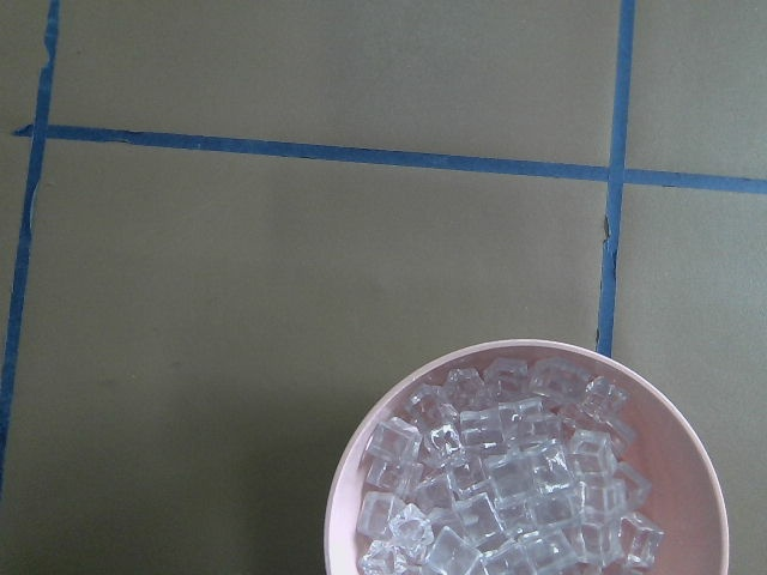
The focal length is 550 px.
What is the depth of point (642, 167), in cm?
38.2
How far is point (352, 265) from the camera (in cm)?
38.4
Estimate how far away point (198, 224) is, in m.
0.39
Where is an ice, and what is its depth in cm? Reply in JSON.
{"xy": [379, 506], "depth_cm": 32.8}
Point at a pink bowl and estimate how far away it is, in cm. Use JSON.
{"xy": [686, 503], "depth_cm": 30.0}
